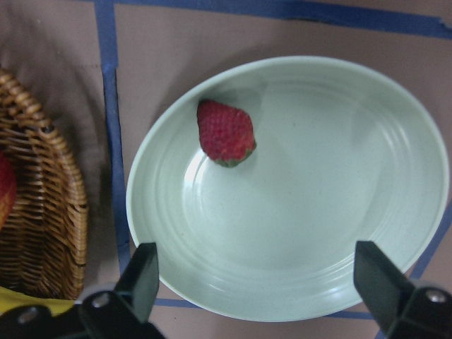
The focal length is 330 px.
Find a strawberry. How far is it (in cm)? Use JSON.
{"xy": [227, 137], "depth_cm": 17.4}
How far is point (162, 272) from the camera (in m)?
0.232
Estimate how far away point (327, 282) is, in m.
0.253
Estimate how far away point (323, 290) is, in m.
0.255
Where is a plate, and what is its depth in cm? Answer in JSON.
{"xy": [256, 236], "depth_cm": 24.0}
